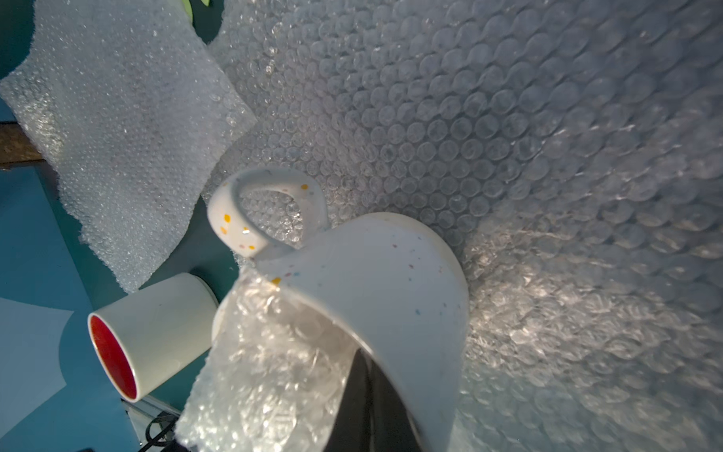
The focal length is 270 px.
**Depth reading at the surface at (309, 99)? Roughly is fine. Say it as you would aloud.**
seventeen centimetres

**Which one is closer up, the surface at (117, 227) or the surface at (370, 144)?**
the surface at (370, 144)

**Find which of the surface at (528, 330) and the surface at (139, 309) lies farther from the camera.**
the surface at (139, 309)

**Please report the distance between the lens and the surface at (264, 436). Roughly is fine. Say it as you would aloud.**
nine centimetres

**Looking at this photo, what's the depth of the surface at (585, 305)? Roughly is fine. Say it as you would aloud.**
twelve centimetres

**I'd like to know the distance between the surface at (370, 144) and the surface at (528, 330). Roughly is fine. Say it as you would aloud.**
thirteen centimetres

